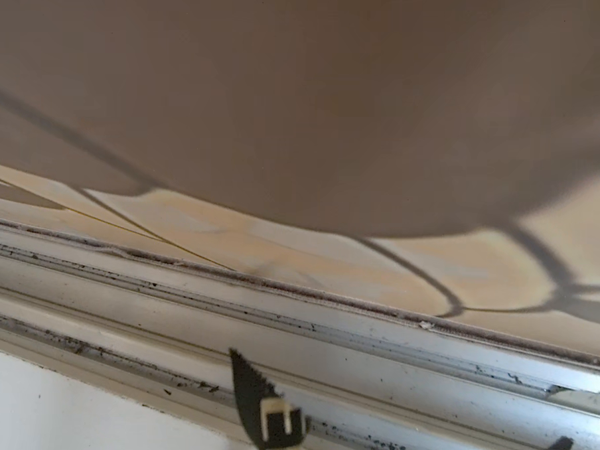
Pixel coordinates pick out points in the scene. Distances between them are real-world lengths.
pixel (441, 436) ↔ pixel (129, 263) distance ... 215 mm
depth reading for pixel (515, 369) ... 221 mm
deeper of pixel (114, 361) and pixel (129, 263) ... pixel (129, 263)
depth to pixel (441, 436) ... 200 mm
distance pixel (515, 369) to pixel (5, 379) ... 284 mm
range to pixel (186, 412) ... 223 mm
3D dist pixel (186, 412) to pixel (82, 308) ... 128 mm
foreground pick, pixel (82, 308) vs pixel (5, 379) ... pixel (5, 379)
